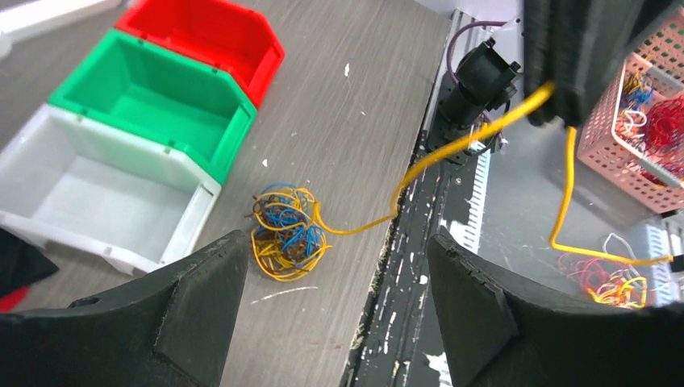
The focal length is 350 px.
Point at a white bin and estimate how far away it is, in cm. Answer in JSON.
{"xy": [107, 193], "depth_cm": 39.3}
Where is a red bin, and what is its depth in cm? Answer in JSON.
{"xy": [212, 30], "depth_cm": 50.0}
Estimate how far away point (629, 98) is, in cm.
71.3
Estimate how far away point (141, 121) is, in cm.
44.1
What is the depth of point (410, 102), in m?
0.598
